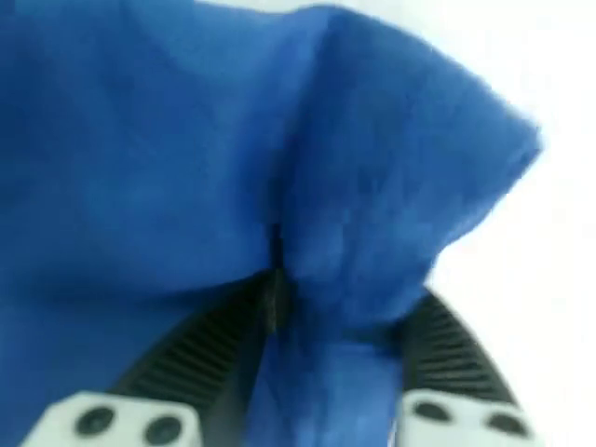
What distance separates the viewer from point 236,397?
0.096 metres

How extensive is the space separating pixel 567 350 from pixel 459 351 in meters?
0.059

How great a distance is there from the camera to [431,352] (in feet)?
0.296

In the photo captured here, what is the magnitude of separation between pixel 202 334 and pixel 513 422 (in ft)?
0.218

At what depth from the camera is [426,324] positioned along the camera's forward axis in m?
0.099

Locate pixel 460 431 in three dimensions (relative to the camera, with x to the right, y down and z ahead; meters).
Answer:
(0.026, 0.035, 0.071)

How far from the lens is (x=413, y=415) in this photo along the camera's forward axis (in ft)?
0.242

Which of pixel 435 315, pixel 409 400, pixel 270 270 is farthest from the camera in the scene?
pixel 270 270

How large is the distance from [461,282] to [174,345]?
0.077m

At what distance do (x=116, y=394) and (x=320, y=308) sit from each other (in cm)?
5.1

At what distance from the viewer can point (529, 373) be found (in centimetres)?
13.0

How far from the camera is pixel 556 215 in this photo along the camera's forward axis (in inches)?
4.24

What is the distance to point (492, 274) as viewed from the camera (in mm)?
116

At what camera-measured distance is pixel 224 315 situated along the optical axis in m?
0.106

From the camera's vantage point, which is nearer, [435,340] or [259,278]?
[435,340]

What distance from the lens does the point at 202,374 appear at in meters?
0.088

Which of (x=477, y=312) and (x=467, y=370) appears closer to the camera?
(x=467, y=370)

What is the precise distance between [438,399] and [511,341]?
0.060 meters

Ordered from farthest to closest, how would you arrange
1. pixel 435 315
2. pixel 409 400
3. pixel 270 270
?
1. pixel 270 270
2. pixel 435 315
3. pixel 409 400

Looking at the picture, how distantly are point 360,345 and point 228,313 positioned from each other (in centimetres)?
3.4

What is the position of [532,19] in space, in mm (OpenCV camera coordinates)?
(48, -44, 90)

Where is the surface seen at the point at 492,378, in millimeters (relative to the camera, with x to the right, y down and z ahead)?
(37, 31, 83)
